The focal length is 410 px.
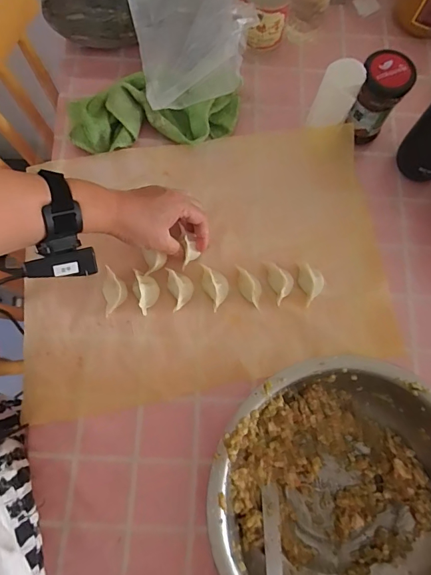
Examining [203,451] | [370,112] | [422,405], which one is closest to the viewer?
[422,405]

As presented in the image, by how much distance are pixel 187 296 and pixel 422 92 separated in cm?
48.0

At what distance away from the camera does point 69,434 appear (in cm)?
48.3

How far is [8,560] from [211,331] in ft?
0.997

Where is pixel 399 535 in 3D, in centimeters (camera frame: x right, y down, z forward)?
(20.6, 27.8, 46.3)

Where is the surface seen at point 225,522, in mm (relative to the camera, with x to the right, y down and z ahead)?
(9, 224, 395)

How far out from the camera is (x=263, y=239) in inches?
21.75

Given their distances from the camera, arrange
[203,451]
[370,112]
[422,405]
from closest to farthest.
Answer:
[422,405] → [203,451] → [370,112]

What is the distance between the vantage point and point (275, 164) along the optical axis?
57.0 centimetres

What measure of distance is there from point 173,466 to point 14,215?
12.64 inches

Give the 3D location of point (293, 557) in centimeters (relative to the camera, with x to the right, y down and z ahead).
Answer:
(8.5, 29.5, 45.1)

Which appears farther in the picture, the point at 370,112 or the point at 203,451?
the point at 370,112

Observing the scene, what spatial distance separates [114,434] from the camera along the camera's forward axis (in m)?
0.484

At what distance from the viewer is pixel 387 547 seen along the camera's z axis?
45.3 centimetres

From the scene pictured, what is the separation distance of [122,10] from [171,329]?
435mm

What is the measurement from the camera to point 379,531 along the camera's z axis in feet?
1.523

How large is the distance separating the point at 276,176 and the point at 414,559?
18.89 inches

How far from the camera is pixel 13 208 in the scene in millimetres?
359

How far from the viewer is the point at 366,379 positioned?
44.7 centimetres

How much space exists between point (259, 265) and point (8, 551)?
0.390 metres

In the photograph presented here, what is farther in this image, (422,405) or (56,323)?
(56,323)

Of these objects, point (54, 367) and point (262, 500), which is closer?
point (262, 500)

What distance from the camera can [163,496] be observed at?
46.9 cm
